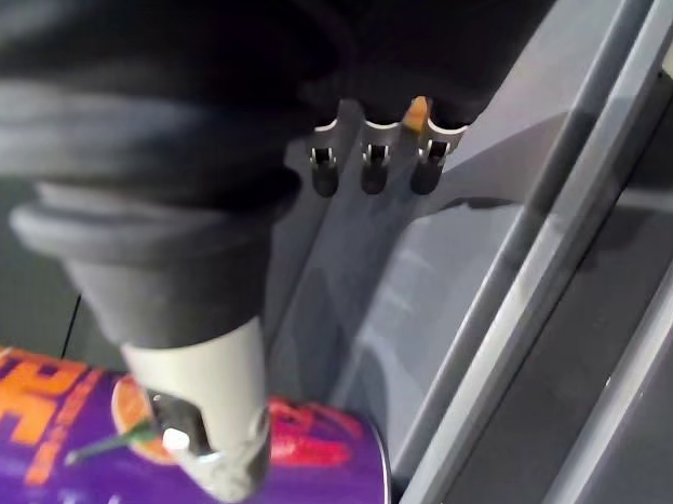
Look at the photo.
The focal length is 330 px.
Point (537, 282) has a depth from the camera of 0.127 m.
The camera sees point (176, 332) at a depth of 0.064 m.
The additional distance from the camera to point (583, 378), beyond point (173, 297), is 0.072 m.
In the real scene, point (616, 174) and point (176, 332) are separated by 0.156 m, point to point.
The nearer to the camera, of point (70, 457) and point (616, 174), is point (70, 457).
